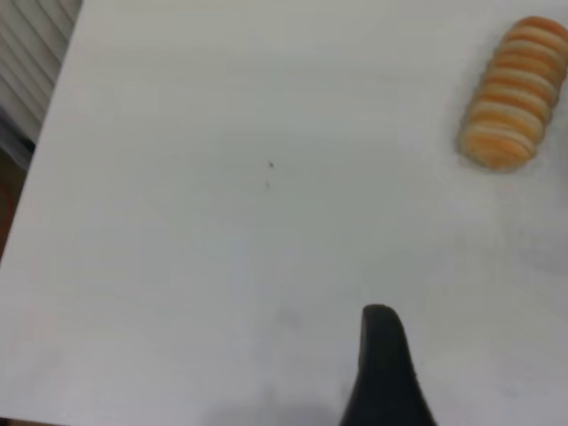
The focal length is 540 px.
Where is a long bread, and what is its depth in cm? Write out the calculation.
Pixel: (513, 92)
Edges: (487, 168), (546, 18)
Size in the image = √((546 - 487)² + (168 - 18)²) = 161 px
Real size ≈ 14.5 cm
Distance from the camera = focal length · real size / size in the image = 540 · 14.5 / 161 = 48.6 cm
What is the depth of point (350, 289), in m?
0.440
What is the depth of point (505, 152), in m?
0.439
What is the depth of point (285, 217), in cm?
46.6
